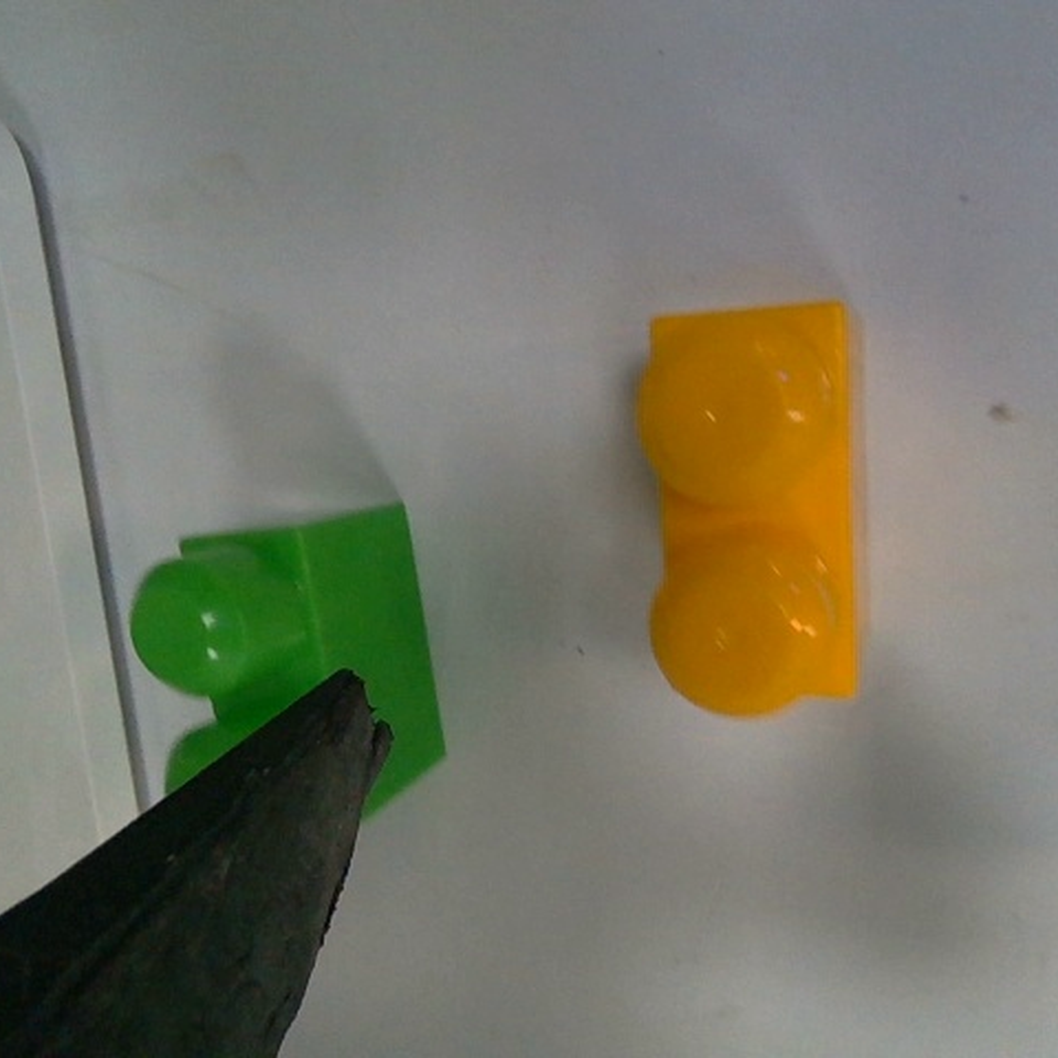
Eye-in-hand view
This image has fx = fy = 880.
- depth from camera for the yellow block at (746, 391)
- 12.8 cm
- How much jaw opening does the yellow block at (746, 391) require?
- 3.0 cm
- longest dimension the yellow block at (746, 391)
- 6.2 cm
